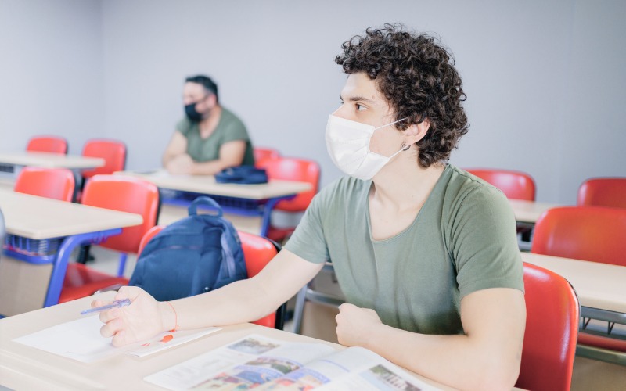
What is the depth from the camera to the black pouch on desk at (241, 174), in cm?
349.6
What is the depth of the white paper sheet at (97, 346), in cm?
111.8
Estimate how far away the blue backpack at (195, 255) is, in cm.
159.8
